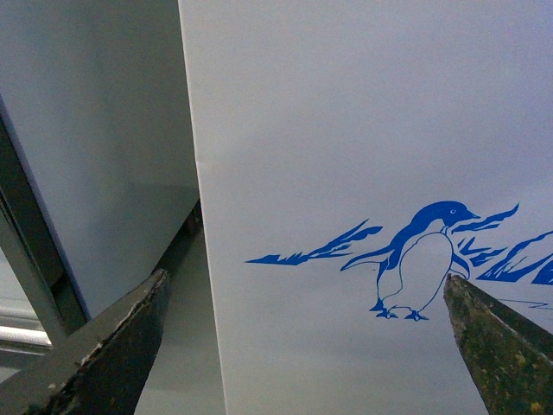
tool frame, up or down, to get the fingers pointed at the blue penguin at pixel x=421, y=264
Move down.
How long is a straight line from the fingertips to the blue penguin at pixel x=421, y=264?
21.8 centimeters, roughly.
